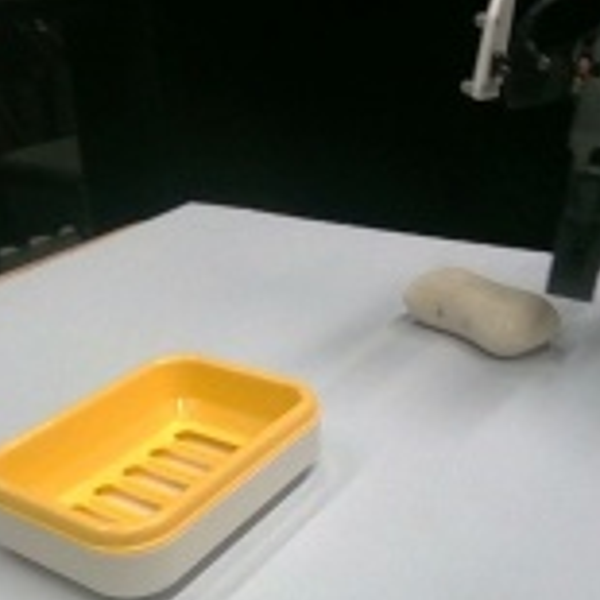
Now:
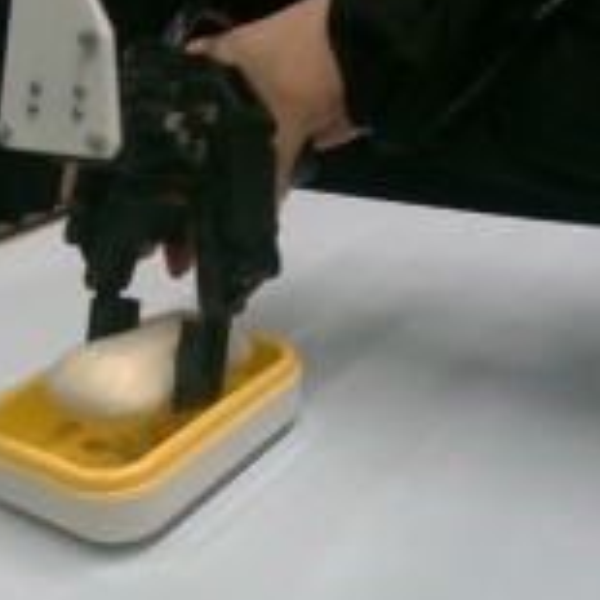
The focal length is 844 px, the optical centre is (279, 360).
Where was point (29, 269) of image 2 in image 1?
[38, 297]
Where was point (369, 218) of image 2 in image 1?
[382, 251]
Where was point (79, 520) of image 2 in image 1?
[93, 575]
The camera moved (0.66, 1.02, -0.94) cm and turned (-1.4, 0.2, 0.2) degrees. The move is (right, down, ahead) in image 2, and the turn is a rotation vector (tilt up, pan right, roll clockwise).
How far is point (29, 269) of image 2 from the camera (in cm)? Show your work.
In image 1: (38, 297)
Lens distortion: small
Corrected for the turn = (38, 297) rotated by (1.4, -0.2, -0.2) degrees = (34, 277)
Shift in y = 277 - 269 = 8 px, too small to triangulate
Estimated depth ~ 60.1 cm
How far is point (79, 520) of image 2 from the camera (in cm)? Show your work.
In image 1: (93, 575)
Lens distortion: small
Corrected for the turn = (93, 575) rotated by (1.4, -0.2, -0.2) degrees = (92, 554)
Shift in y = 554 - 520 = 34 px
Pixels from centre = 554 - 360 = 194 px
Depth = (focal length * move down - pixels from centre * move ahead) / shift = (844 * 1.02 - 194 * (-0.94)) / 34 = (860.88 - (-182.36)) / 34 = 1043.24 / 34 = 30.7 cm
